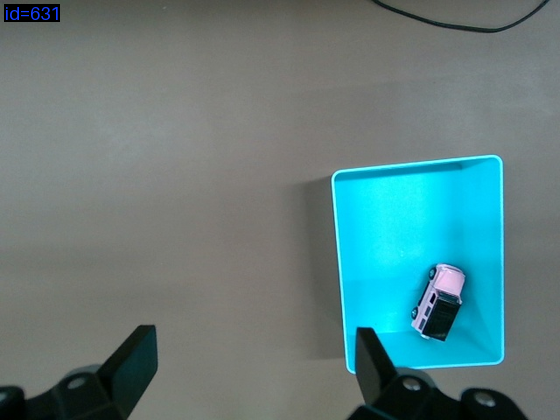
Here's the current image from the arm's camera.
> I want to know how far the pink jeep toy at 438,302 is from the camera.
555 mm
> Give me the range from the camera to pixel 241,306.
627 mm
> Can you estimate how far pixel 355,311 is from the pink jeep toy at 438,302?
144 mm
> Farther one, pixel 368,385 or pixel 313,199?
Pixel 313,199
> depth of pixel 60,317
647 mm
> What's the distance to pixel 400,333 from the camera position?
615 mm
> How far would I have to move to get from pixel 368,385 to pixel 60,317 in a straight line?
708 mm
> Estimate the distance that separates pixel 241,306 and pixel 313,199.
240 mm
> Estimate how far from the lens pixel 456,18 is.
541 mm
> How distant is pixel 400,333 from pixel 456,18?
543 mm
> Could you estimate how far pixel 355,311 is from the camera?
620 mm
